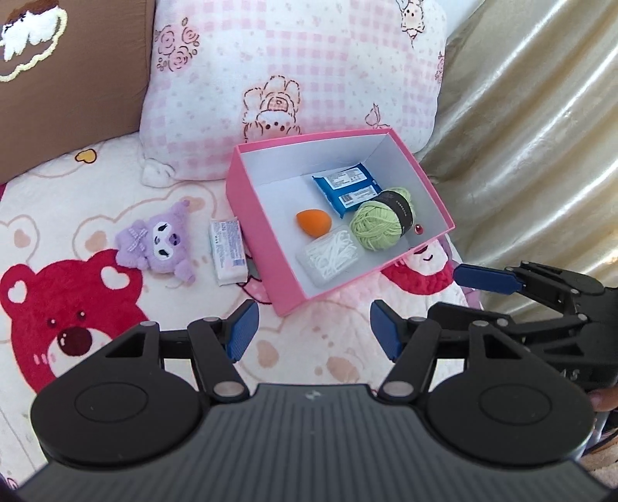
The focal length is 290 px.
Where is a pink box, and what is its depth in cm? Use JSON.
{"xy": [271, 185], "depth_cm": 43.5}
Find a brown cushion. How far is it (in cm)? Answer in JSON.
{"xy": [95, 95], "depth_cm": 28.2}
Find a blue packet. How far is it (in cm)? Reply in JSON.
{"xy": [350, 187], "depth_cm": 46.5}
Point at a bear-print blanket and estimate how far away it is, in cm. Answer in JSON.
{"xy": [67, 299], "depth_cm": 25.4}
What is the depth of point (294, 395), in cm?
6.0
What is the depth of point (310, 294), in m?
0.380
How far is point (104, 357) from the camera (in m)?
0.062
